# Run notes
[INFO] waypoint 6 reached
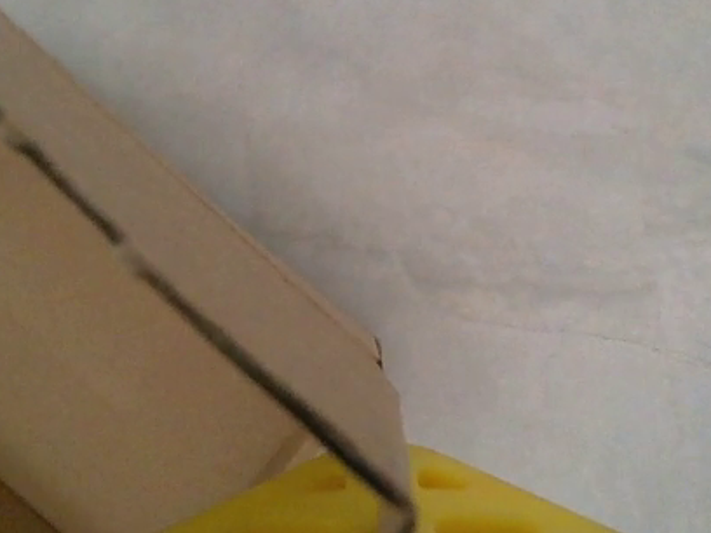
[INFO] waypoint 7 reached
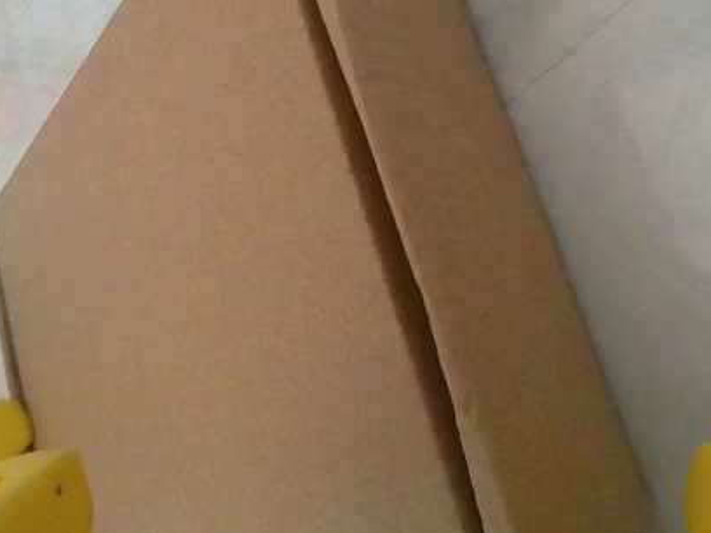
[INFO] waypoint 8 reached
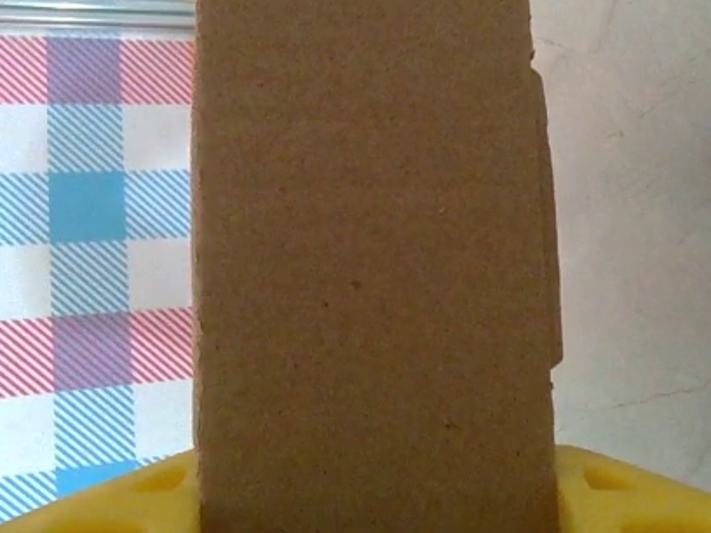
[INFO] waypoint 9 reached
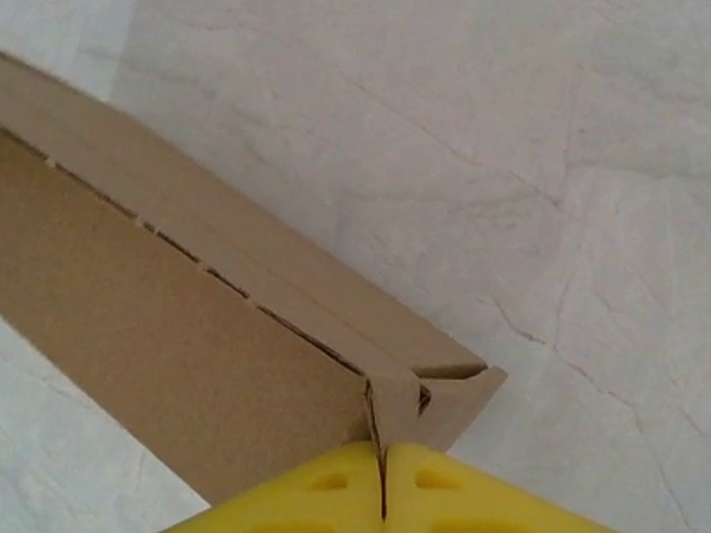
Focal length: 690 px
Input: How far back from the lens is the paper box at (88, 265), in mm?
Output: 138
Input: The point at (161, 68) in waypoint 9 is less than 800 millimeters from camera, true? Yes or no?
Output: yes
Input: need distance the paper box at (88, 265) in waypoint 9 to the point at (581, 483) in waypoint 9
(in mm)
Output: 201
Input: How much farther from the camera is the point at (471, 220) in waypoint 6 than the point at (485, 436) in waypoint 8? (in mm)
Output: 182
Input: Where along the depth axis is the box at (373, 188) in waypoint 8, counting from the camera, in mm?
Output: 80
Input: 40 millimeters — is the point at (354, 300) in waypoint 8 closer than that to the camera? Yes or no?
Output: no
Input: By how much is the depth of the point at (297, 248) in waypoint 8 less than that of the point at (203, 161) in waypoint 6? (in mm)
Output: 193
